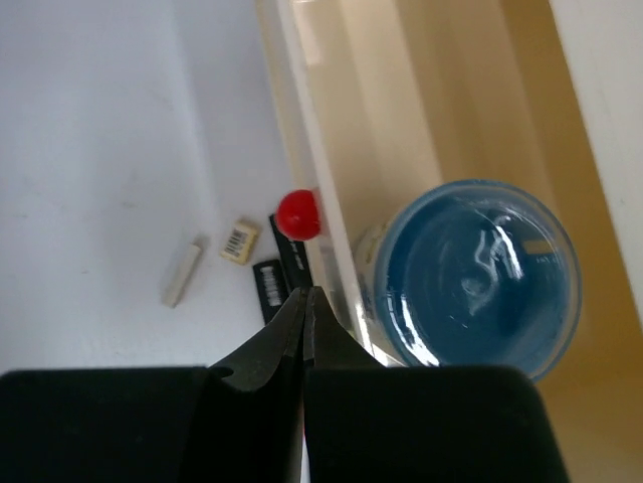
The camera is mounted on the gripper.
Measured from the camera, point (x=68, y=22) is 340 mm away.
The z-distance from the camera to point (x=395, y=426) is 31 mm.
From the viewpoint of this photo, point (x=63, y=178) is 330 mm away.
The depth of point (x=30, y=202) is 325 mm.
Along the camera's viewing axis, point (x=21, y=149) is 327 mm out.
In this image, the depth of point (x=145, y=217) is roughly 336 mm.
